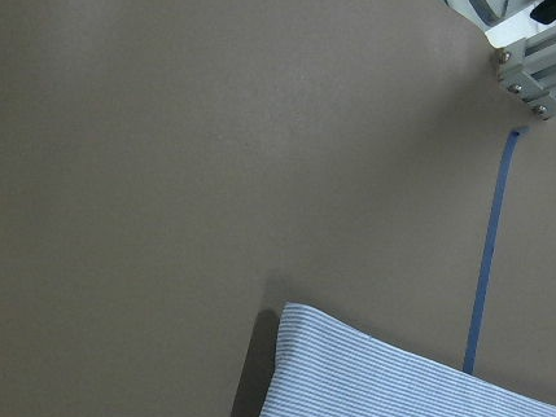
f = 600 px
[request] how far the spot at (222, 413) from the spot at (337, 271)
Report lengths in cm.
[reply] 11.3
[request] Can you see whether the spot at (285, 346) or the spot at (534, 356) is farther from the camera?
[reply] spot at (534, 356)
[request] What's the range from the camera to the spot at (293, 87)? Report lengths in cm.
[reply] 37.8
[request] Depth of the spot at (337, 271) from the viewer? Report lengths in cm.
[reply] 36.9
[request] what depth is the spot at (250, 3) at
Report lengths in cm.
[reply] 37.2
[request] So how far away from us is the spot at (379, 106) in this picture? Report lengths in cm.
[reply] 41.5
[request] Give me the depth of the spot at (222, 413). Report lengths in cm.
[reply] 30.8
